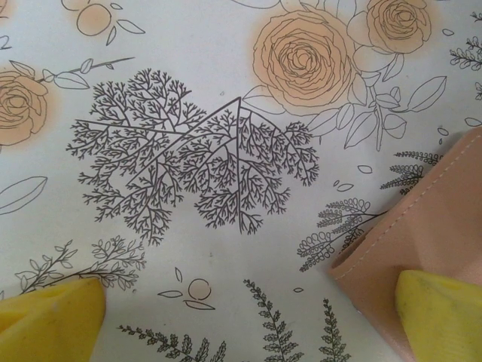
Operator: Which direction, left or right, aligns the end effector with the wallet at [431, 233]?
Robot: right
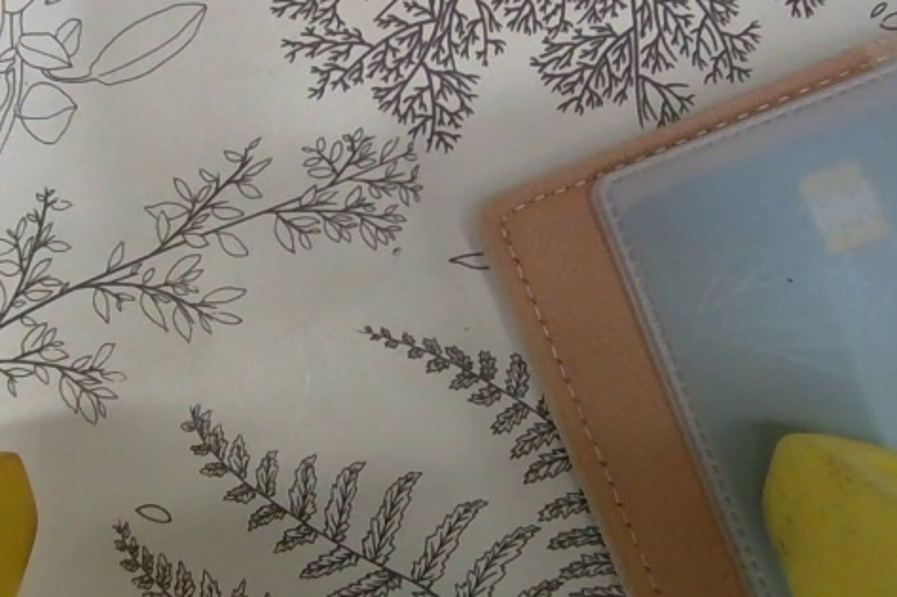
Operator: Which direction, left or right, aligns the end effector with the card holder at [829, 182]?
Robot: right
